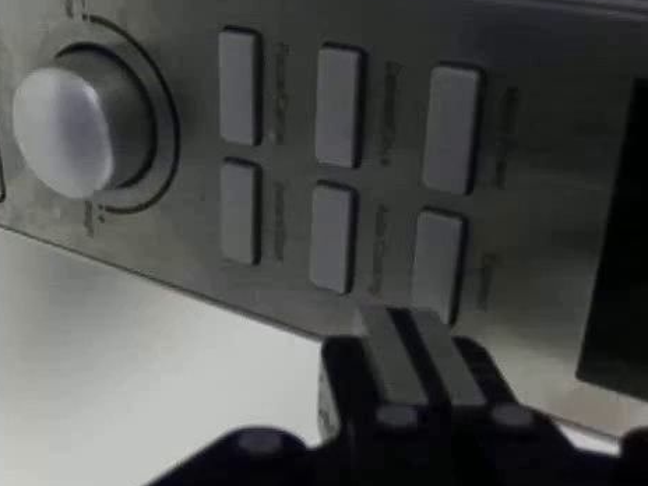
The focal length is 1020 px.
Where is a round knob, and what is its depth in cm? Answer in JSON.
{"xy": [81, 112], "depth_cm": 20.6}
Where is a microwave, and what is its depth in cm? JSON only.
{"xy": [591, 52], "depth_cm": 14.9}
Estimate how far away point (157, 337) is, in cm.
40.2
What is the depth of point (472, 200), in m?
0.17
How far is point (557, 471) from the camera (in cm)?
11.9
